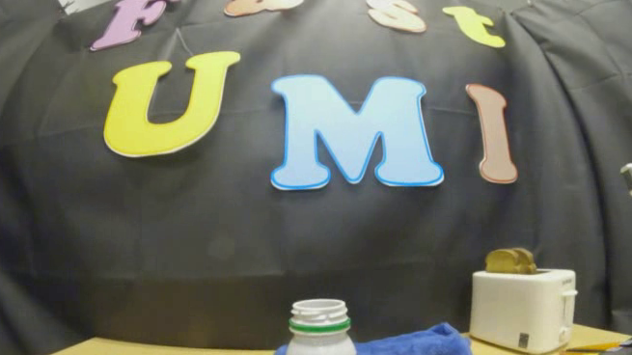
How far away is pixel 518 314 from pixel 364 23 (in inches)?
36.61

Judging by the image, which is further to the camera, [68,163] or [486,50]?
[486,50]

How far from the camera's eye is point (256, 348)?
552 millimetres

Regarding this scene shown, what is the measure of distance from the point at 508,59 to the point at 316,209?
927mm

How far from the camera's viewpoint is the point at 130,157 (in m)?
0.63

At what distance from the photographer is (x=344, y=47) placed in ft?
2.56

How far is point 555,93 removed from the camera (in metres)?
0.82

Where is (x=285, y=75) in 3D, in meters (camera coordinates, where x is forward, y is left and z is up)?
(0.729, 0.074, 0.289)

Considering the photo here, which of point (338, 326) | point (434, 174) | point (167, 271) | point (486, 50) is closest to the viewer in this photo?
point (338, 326)

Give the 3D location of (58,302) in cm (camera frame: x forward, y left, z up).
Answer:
(52.1, 66.5, -30.9)

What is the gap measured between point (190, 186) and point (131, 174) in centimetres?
15.6

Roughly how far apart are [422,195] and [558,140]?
1.908 ft

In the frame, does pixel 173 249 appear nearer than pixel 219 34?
Yes

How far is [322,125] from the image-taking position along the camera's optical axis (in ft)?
2.23

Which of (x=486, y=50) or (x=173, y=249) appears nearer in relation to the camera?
(x=173, y=249)

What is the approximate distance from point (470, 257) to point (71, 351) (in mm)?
971

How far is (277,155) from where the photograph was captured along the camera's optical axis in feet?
2.16

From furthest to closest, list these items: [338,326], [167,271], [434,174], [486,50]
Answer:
[486,50], [434,174], [167,271], [338,326]

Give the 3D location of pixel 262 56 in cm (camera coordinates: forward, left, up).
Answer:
(74.6, 13.4, 36.4)

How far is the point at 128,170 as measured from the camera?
0.62 meters

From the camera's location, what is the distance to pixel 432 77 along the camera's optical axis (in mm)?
778

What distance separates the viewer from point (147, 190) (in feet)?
2.02

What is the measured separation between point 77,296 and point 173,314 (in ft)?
0.91
